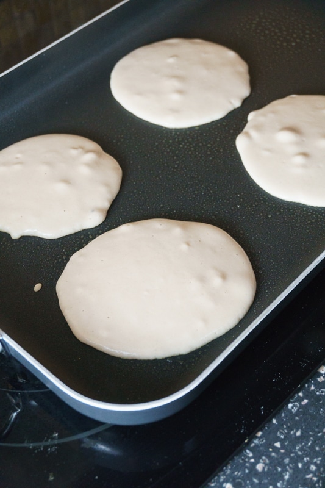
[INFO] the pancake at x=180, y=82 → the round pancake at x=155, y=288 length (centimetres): 18
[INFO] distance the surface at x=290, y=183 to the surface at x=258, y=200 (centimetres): 2
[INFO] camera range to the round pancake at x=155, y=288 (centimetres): 50
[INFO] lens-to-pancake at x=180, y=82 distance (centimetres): 62
